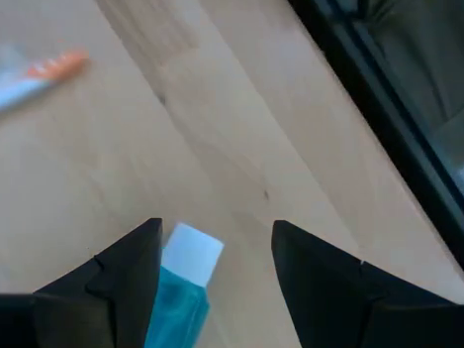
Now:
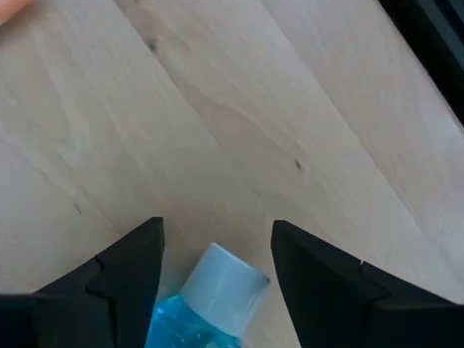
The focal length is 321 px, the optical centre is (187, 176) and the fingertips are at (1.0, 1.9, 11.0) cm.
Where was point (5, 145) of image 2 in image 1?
[50, 163]
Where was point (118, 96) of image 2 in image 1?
[134, 134]
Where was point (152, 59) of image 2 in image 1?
[162, 110]
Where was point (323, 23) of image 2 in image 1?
[290, 91]
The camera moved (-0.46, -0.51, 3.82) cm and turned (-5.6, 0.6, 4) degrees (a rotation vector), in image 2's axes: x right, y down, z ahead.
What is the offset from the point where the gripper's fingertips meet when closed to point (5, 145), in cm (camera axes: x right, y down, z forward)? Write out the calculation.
Match in image 1: (50, 163)
Lens distortion: small
Corrected for the turn = (50, 163) rotated by (5.6, -0.6, -4) degrees = (43, 141)
Disparity in x = 43 - 5 = 38 px
Pixels from centre = 43 - 187 = -144 px
Depth = (focal length * move right - pixels from centre * move ahead) / disparity = (321 * (-0.46) - (-144) * 3.82) / 38 = (-147.66 - (-550.08)) / 38 = 402.42 / 38 = 10.6 cm
Right of the camera = (x - centre x) * depth / focal length = (5 - 187) * 10.6 / 321 = -6.0 cm
Down from the camera = (y - centre y) * depth / focal length = (145 - 176) * 10.6 / 321 = -1.0 cm
Offset = (right, down, depth) - fingertips = (-6.0, -1.0, 10.6) - (1.0, 1.9, 11.0) = (-7.0, -2.9, -0.4) cm
Between the fingers? no
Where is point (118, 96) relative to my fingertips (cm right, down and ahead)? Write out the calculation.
Match in image 1: (134, 134)
Lens distortion: small, but there's too little parallax to triangulate reliably
Estimated depth: about 10.7 cm
Right of the camera = (x - centre x) * depth / focal length = (118 - 187) * 10.7 / 321 = -2.3 cm
Down from the camera = (y - centre y) * depth / focal length = (96 - 176) * 10.7 / 321 = -2.7 cm
Offset = (right, down, depth) - fingertips = (-2.3, -2.7, 10.7) - (1.0, 1.9, 11.0) = (-3.3, -4.6, -0.3) cm
Between the fingers? no
